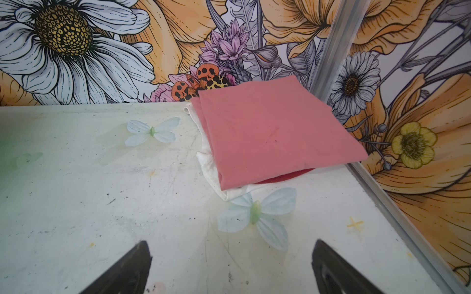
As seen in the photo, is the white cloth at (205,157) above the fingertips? Yes.
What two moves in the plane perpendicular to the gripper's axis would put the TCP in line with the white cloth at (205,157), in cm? To line the gripper up with the white cloth at (205,157) in its own frame, it should move 3.7 centimeters to the left and 2.9 centimeters down.
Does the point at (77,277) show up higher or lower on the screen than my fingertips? The point at (77,277) is lower in the camera image.
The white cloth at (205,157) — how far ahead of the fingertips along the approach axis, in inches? Roughly 6.5 inches.
